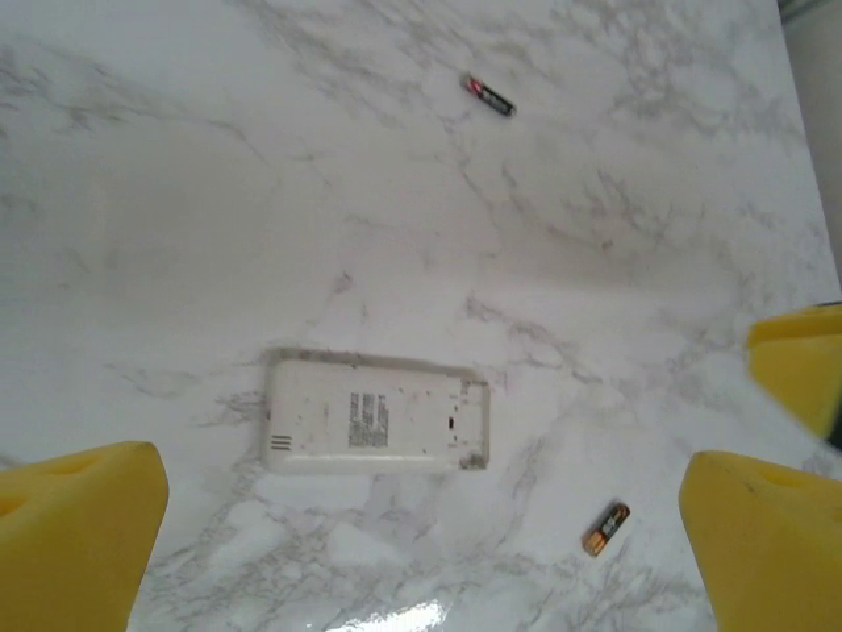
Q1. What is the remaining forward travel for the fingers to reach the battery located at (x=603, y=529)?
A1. about 15.4 centimetres

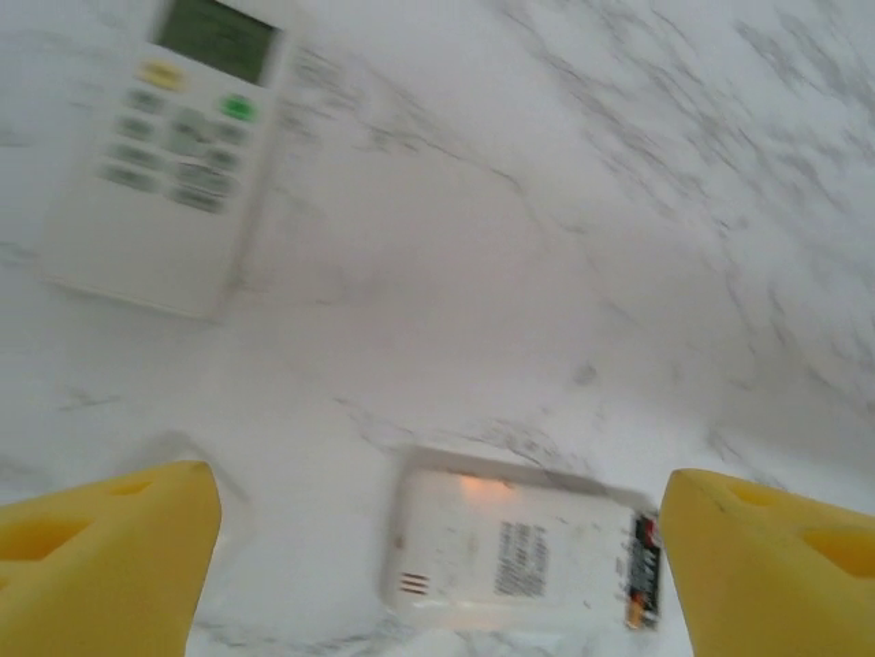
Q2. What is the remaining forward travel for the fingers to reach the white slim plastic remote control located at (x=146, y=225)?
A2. about 9.6 centimetres

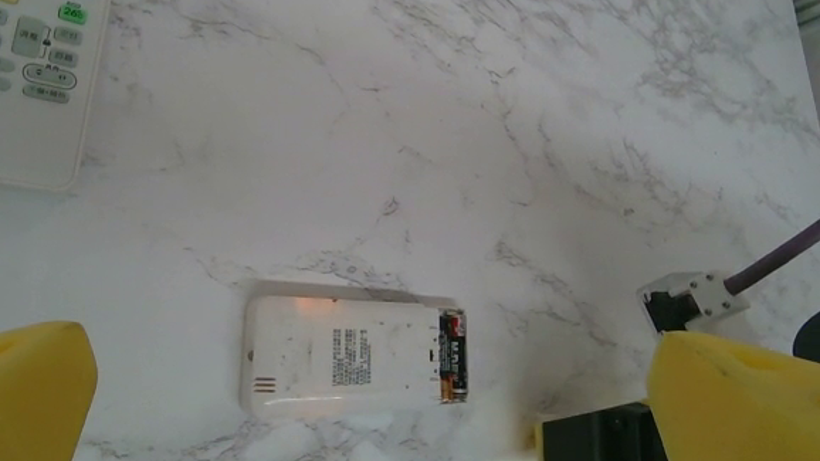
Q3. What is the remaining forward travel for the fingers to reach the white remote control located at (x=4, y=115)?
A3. about 12.7 centimetres

